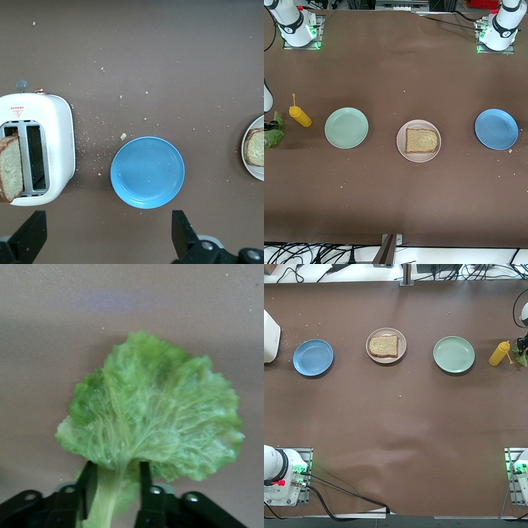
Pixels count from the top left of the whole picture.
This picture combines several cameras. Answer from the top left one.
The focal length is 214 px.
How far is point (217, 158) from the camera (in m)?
0.596
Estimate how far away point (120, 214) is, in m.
0.601
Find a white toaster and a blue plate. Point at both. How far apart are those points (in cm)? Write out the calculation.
White toaster: at (57, 127), depth ≈ 41.6 cm
Blue plate: at (147, 172), depth ≈ 58.3 cm
Gap in the image plane ≈ 22.6 cm
Depth gap = 58.3 - 41.6 = 16.7 cm
Total distance = √(gap in the image plane² + depth gap²) = √(22.6² + 16.7²) = 28.1 cm
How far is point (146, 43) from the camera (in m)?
0.546
